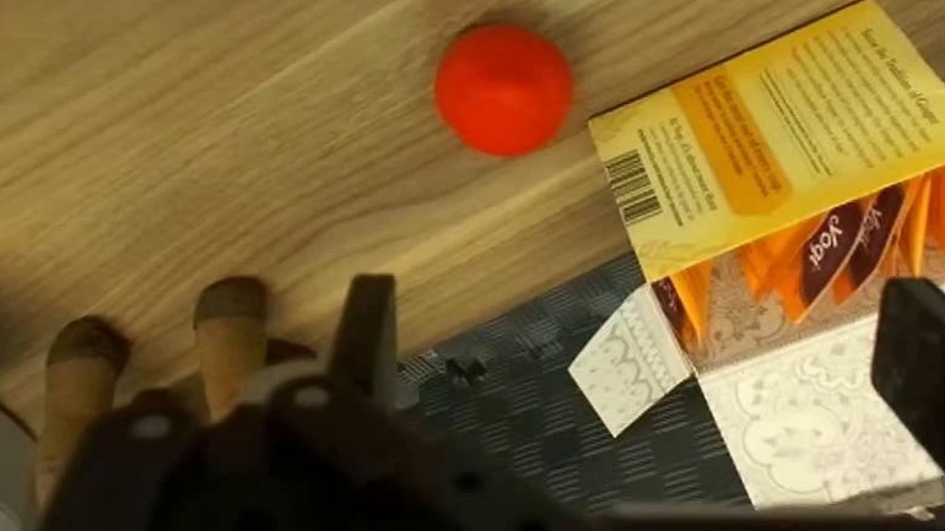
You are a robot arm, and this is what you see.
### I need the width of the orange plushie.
Approximately 1.8 in

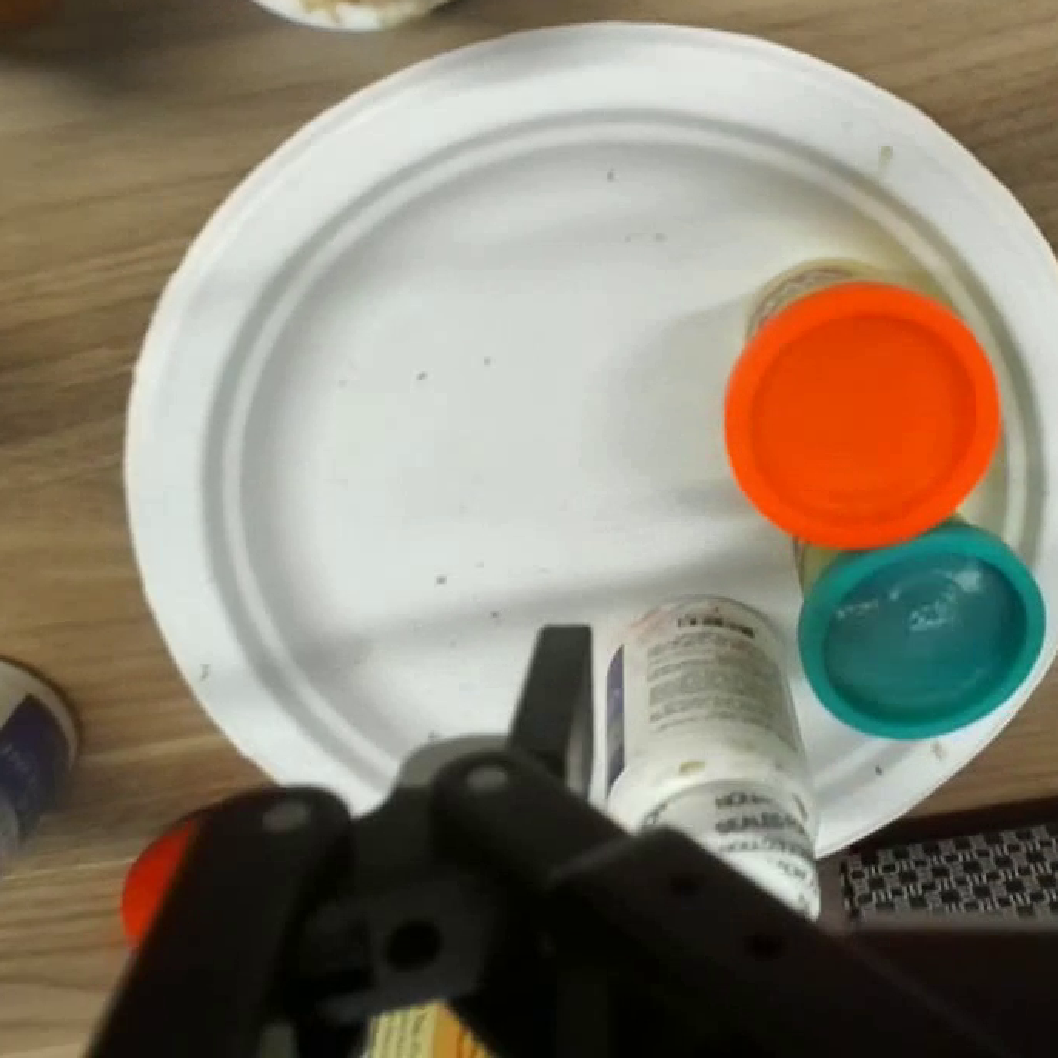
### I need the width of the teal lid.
Approximately 2.0 in

